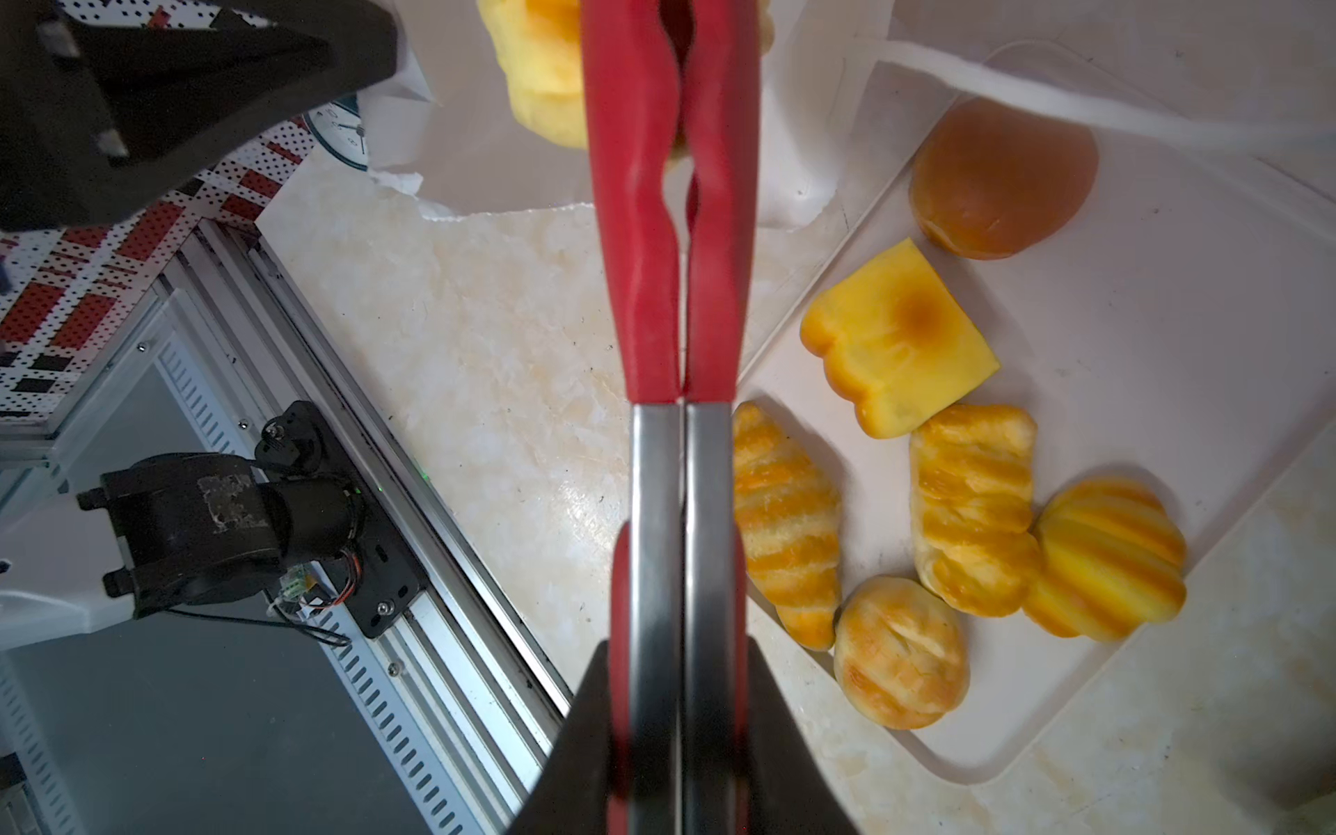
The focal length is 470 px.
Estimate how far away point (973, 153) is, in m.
0.27
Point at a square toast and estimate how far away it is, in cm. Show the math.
Location: (900, 339)
Opposite edges: (848, 276), (940, 409)
Apparent size = √((940 - 848)² + (409 - 276)²) = 162 px
True size ≈ 8.9 cm
Distance from the camera = focal length · true size / apparent size = 470 · 8.9 / 162 = 25.8 cm
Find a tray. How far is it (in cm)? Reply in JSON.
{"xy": [1025, 682], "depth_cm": 29.2}
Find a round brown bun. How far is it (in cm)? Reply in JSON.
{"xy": [1002, 179], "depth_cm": 26.9}
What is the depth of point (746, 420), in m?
0.31
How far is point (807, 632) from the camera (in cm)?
29.4
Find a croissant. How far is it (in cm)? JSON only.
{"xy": [787, 520], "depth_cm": 28.1}
